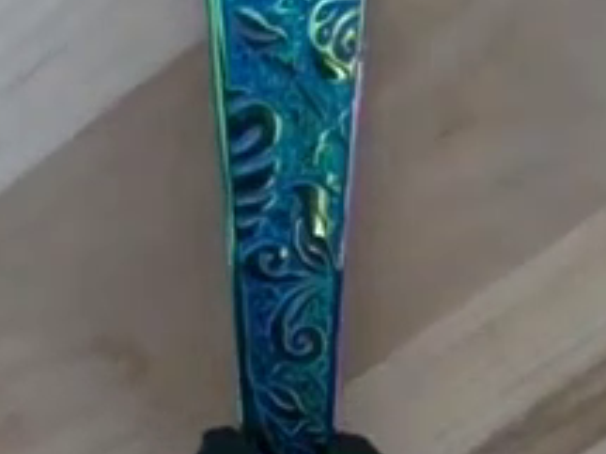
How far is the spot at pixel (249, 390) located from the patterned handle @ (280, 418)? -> About 5 mm
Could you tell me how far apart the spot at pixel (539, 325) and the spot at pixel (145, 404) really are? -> About 51 mm
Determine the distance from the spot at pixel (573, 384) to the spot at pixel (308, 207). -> About 43 mm
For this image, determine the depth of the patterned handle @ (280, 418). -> About 107 mm
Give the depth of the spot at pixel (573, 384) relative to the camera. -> About 120 mm
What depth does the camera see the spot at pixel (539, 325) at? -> About 118 mm
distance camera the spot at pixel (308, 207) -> About 105 mm
